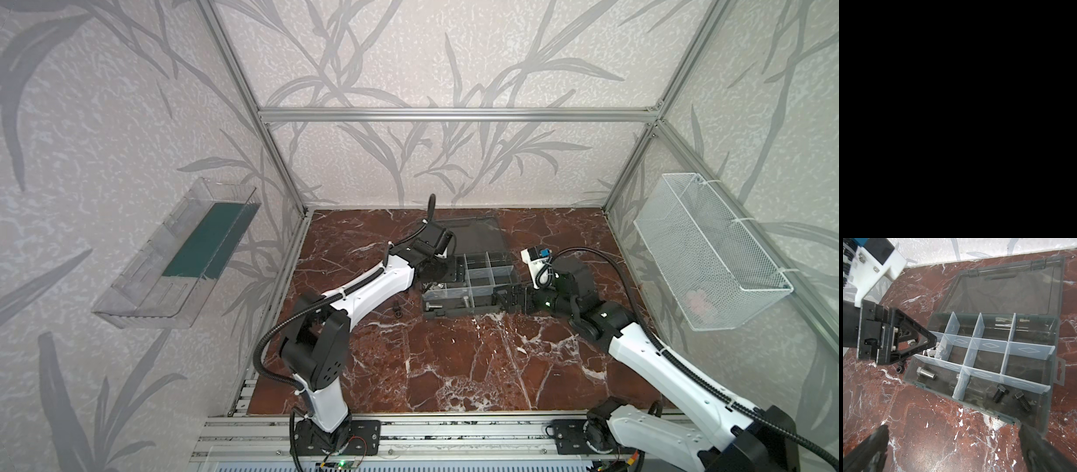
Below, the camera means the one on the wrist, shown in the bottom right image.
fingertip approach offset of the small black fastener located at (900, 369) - 28.4 cm.
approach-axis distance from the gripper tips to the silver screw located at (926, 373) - 22.6 cm.
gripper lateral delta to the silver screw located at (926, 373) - 6.3 cm left.
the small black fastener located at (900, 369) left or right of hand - Left.
